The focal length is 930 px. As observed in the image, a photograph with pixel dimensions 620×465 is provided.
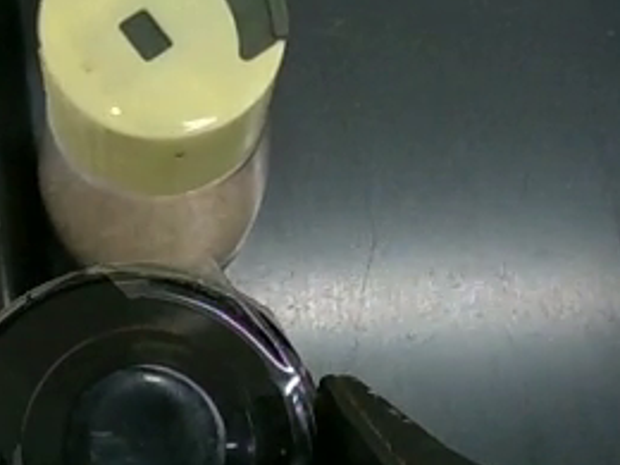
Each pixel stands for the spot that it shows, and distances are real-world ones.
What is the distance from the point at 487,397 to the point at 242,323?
16.3 centimetres

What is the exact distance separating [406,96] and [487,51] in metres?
0.031

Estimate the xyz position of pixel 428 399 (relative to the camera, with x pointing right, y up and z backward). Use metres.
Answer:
(0.034, -0.049, -0.276)

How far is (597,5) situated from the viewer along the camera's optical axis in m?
0.321

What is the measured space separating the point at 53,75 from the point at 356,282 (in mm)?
135

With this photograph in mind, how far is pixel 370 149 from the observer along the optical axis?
29.3 cm

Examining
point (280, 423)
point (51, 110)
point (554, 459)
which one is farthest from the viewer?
point (554, 459)

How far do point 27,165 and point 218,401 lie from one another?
6.26 inches

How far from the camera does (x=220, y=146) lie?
0.591ft

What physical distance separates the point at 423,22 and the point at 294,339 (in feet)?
0.362

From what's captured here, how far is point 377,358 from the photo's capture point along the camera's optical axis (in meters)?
0.276

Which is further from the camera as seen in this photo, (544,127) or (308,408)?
(544,127)

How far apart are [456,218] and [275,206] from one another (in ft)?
0.181

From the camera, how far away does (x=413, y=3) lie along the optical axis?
30.8cm

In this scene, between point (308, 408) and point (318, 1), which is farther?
point (318, 1)

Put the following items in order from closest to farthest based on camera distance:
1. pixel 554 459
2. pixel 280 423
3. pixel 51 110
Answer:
pixel 280 423 → pixel 51 110 → pixel 554 459

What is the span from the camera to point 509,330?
286 mm

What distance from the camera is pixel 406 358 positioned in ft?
0.912

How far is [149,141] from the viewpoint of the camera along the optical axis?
169 mm

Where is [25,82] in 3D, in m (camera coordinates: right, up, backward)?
(-0.085, 0.045, -0.273)

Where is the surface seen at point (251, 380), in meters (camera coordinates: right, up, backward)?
(-0.008, -0.021, -0.129)

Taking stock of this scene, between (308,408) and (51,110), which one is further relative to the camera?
(51,110)

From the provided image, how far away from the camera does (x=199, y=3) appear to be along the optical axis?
0.177m
